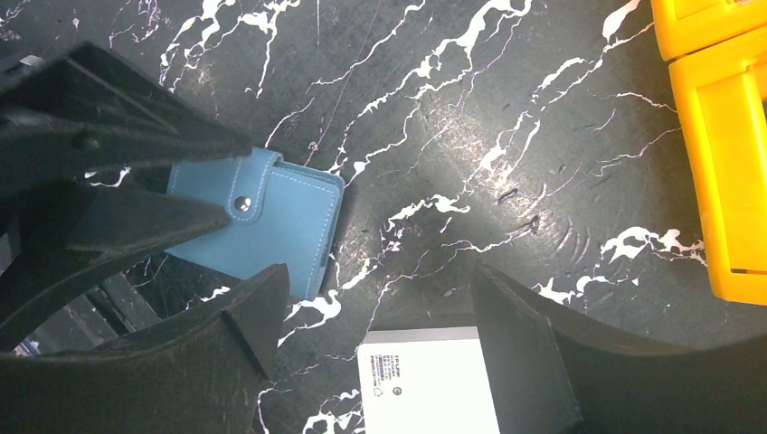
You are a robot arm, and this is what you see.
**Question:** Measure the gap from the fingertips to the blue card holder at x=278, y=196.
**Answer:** The distance separating the blue card holder at x=278, y=196 from the fingertips is 104mm.

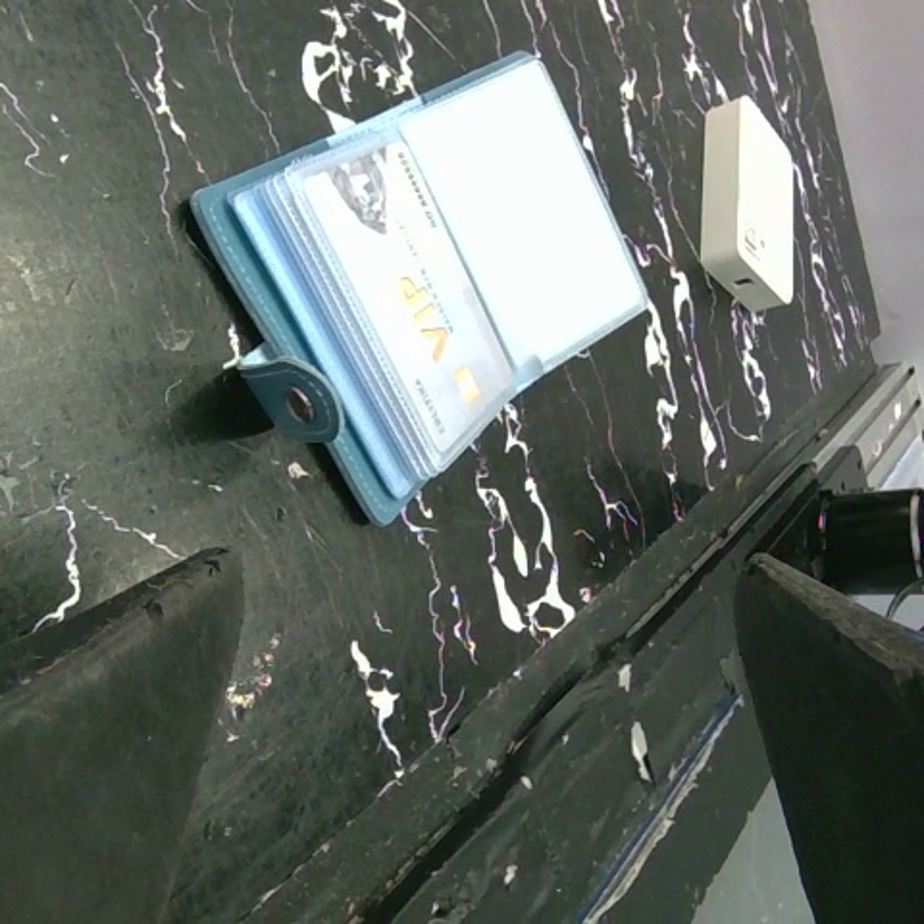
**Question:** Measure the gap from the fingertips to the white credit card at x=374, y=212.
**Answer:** The distance separating the white credit card at x=374, y=212 from the fingertips is 136mm.

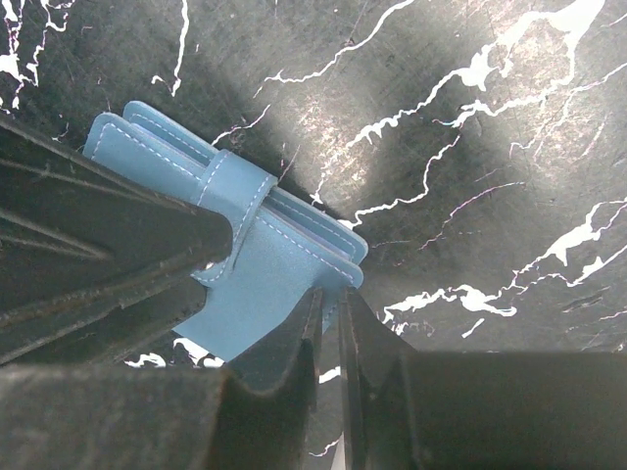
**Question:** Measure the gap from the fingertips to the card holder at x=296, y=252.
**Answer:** The distance separating the card holder at x=296, y=252 from the fingertips is 19mm.

